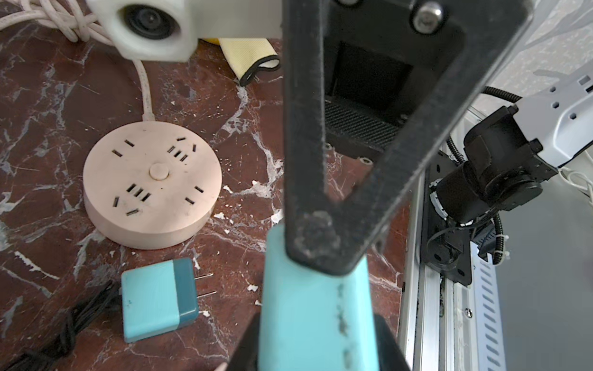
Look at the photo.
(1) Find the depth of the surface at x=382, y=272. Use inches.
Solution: 13.7 inches
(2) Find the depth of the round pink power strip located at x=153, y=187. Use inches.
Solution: 10.4 inches
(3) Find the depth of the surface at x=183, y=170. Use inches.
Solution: 11.1 inches
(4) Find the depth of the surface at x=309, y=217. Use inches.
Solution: 2.8 inches
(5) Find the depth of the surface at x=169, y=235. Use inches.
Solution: 10.1 inches
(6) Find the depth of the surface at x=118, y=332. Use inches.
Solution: 9.4 inches
